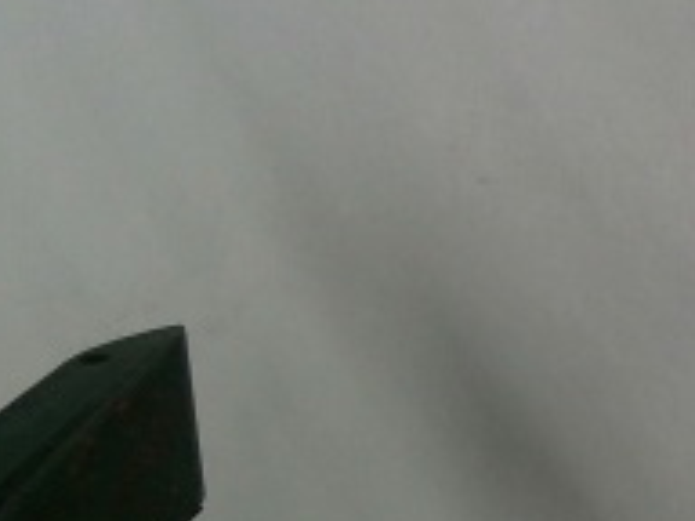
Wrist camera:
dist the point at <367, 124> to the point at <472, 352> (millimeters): 46
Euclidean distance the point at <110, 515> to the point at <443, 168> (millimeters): 88
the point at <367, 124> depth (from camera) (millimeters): 149
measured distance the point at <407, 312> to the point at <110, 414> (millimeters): 75
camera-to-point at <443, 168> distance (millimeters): 144
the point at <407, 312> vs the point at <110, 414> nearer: point at <110, 414>
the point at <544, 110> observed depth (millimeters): 139
